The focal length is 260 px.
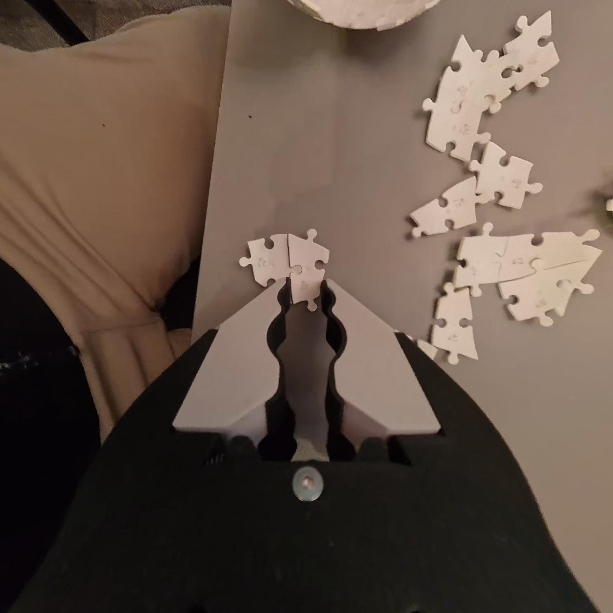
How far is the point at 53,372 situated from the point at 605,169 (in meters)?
0.338

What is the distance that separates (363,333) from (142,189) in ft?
0.763

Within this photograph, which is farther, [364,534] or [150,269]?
[150,269]

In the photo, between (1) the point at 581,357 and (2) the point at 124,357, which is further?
(2) the point at 124,357

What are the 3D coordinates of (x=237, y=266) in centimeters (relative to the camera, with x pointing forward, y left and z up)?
(15.9, 4.3, 2.5)

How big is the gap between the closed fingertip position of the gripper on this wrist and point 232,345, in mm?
76

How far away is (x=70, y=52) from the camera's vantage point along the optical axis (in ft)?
0.697

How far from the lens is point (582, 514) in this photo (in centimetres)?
14.6

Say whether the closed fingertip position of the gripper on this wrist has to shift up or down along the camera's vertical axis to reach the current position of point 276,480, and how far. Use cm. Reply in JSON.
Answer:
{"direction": "down", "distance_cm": 4.9}

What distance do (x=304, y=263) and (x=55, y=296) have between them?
181 millimetres

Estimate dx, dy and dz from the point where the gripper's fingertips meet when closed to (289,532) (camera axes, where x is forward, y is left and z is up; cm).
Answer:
(-10.9, 0.4, -5.3)

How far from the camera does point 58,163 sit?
0.194 metres

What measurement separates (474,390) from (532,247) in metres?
0.086

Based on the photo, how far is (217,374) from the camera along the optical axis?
0.077 meters

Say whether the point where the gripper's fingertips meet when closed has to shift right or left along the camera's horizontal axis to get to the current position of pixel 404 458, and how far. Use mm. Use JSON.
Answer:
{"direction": "right", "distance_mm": 22}

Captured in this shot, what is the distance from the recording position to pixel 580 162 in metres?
0.144

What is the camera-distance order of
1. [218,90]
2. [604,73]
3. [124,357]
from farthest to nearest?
[218,90]
[124,357]
[604,73]

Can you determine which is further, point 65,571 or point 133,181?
point 133,181

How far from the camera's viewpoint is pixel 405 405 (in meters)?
0.069

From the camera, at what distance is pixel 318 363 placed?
0.512 feet

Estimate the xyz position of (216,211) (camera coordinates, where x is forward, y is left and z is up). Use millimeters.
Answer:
(160, 56, 59)

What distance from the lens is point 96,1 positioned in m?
0.885

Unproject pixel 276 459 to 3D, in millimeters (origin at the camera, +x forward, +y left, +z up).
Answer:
(157, 18, -94)

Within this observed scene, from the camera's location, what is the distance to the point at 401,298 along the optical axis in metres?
0.152

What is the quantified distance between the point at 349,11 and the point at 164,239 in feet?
0.696

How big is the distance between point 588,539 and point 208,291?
0.861 feet

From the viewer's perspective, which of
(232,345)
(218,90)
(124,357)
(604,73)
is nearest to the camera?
(232,345)
